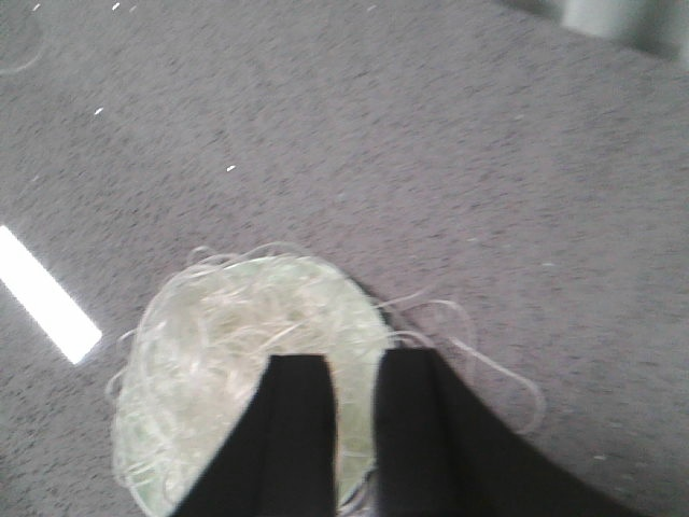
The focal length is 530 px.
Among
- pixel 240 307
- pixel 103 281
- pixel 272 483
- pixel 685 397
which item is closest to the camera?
pixel 272 483

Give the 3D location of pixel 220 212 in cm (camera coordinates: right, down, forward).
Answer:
(-10.0, -2.7, 43.7)

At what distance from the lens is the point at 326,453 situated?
0.259 ft

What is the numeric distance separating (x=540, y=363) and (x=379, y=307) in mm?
109

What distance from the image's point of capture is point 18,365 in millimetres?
406

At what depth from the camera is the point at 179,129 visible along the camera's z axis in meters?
0.49

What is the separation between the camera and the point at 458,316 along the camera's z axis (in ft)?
1.17

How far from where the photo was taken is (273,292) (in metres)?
0.39

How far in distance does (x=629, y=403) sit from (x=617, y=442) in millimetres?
24

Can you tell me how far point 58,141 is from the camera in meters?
0.52

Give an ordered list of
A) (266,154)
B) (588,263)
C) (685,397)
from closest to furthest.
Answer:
1. (685,397)
2. (588,263)
3. (266,154)

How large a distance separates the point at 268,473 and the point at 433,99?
0.42 metres

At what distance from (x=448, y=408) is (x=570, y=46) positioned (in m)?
0.44

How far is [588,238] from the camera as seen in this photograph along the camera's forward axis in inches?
14.38

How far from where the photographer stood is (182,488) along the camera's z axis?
33.4 cm

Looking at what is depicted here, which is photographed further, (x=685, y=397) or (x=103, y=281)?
(x=103, y=281)

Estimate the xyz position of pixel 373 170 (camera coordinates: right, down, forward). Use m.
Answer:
(0.026, -0.061, 0.427)

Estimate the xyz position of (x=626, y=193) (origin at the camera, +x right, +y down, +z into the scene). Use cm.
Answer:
(20.0, -3.7, 37.6)

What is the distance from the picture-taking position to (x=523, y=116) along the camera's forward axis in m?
0.42

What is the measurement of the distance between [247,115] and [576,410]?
13.94 inches

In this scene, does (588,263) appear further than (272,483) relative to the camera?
Yes

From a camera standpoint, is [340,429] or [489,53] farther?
[489,53]

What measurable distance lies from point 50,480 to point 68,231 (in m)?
0.20
